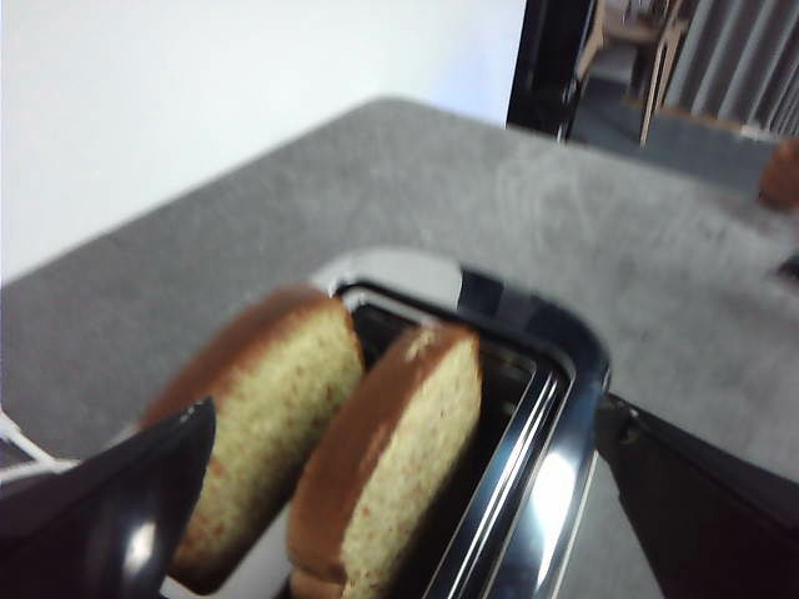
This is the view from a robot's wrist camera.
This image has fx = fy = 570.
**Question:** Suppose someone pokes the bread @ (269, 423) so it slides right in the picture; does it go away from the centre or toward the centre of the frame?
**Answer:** Toward the centre

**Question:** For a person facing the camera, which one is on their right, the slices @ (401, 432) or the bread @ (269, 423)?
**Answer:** The bread

